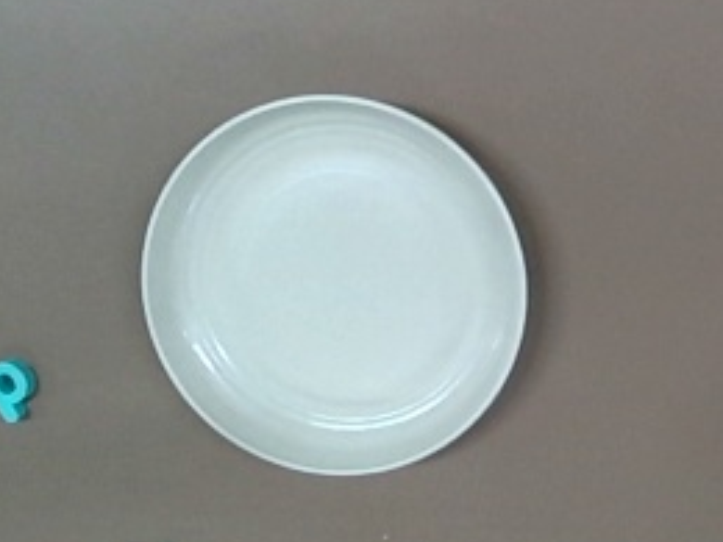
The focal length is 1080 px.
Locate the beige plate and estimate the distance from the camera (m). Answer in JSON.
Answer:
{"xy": [335, 284], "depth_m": 0.583}

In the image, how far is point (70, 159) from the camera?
60.9 centimetres

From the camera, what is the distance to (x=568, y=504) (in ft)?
1.91

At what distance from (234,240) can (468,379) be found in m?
0.14

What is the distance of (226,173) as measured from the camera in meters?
0.58

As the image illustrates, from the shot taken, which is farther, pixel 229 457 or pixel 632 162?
pixel 229 457

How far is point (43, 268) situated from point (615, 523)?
339 millimetres

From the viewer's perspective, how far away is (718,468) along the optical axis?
0.56 metres

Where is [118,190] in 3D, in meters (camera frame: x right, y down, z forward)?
(-0.126, -0.044, 0.606)

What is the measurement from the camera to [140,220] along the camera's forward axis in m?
0.61

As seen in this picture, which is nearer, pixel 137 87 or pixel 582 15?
pixel 582 15

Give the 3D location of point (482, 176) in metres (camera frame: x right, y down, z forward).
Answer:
(0.060, -0.047, 0.530)

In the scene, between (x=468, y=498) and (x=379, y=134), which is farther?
(x=468, y=498)

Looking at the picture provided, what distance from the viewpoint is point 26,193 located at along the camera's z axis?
61.9cm

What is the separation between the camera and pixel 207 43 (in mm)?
577

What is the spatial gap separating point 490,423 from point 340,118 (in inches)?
7.13

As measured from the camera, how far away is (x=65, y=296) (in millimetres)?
627

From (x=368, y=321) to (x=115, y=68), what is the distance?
187mm
